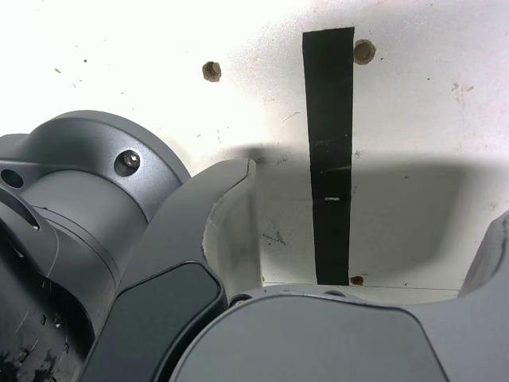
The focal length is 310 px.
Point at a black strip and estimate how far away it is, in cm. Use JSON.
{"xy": [328, 49], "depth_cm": 12.5}
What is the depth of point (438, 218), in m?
0.161
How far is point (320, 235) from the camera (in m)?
0.180
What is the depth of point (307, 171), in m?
0.158
